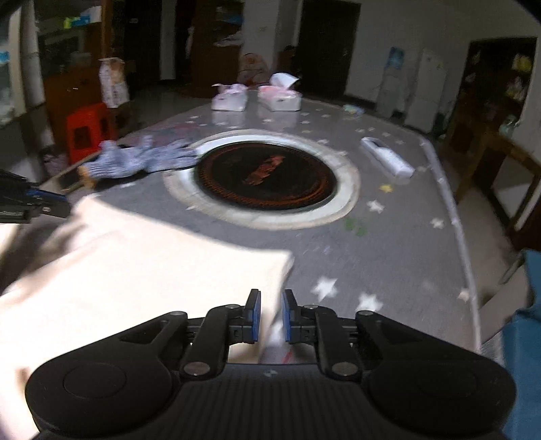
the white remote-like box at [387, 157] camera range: 46.1 cm
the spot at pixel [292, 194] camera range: 34.7 cm
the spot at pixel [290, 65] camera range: 350.8 cm
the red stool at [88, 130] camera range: 134.5 cm
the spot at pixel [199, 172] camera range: 36.8 cm
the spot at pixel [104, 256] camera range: 22.0 cm
